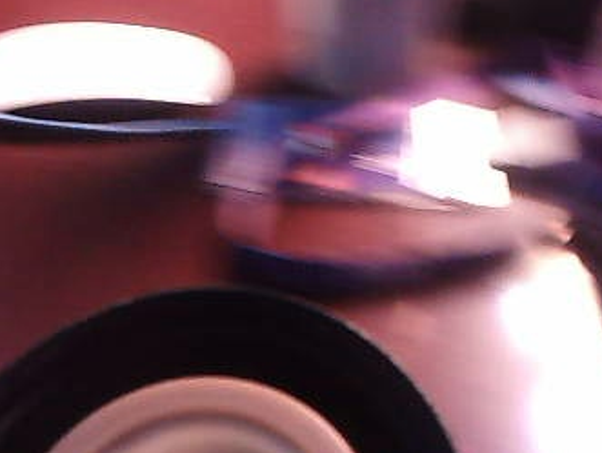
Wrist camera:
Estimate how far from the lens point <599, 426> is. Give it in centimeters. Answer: 24.8 cm
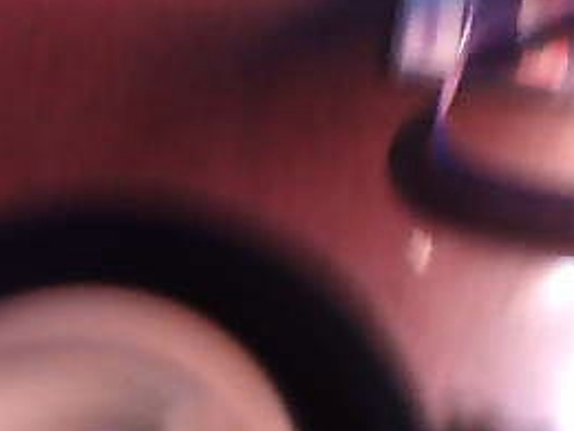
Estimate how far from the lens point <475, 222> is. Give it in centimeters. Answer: 24.6 cm
